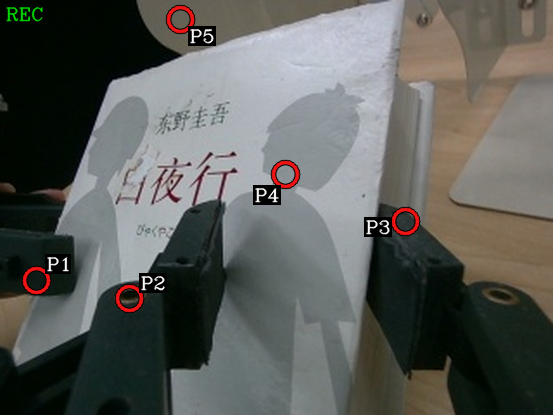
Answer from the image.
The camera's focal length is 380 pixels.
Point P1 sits 139 mm from the camera.
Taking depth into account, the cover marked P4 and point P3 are 33 mm apart.
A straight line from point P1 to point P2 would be 98 mm long.
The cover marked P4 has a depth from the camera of 101 mm.
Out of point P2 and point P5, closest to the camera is point P2.
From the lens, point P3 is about 85 mm away.
